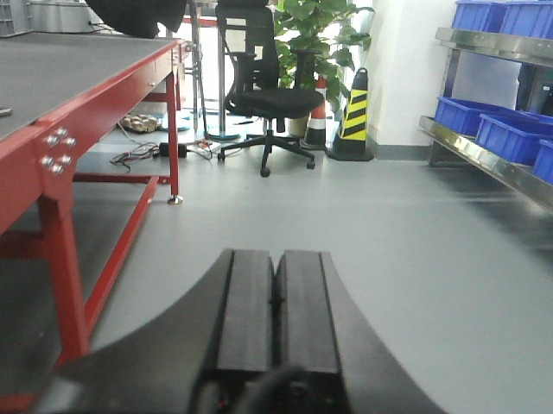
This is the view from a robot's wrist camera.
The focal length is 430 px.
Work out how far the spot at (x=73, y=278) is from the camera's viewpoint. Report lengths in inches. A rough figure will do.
Around 32 in.

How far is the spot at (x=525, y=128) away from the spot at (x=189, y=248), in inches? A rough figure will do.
Around 72 in.

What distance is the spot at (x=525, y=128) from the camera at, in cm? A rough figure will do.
Around 223 cm.

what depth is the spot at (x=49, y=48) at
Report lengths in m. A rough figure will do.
Around 1.68 m.

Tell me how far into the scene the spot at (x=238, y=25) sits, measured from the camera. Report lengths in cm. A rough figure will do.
Around 292 cm.

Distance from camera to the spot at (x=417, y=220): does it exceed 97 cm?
Yep.

